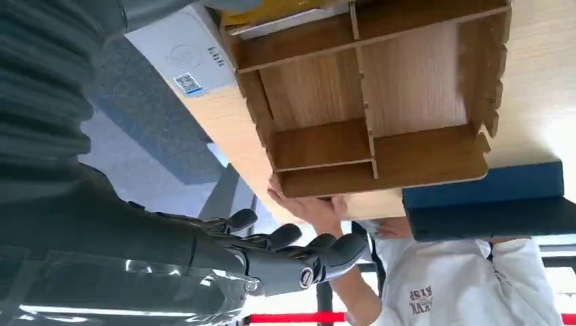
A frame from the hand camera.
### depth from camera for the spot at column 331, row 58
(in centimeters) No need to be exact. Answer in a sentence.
From where the picture was taken, the spot at column 331, row 58 is about 26 centimeters away.

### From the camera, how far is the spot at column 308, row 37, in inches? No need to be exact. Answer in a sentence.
The spot at column 308, row 37 lies at roughly 9 inches from the camera.

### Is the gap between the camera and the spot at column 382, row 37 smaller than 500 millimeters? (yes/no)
Yes

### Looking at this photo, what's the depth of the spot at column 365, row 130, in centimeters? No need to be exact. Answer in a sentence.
From the viewpoint of this photo, the spot at column 365, row 130 is 29 centimeters away.

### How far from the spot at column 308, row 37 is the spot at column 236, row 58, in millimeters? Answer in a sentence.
The 3D distance between the spot at column 236, row 58 and the spot at column 308, row 37 comes to 61 millimeters.

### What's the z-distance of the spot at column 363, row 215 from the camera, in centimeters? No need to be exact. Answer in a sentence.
Seen from the camera, the spot at column 363, row 215 lies at a depth of 66 centimeters.

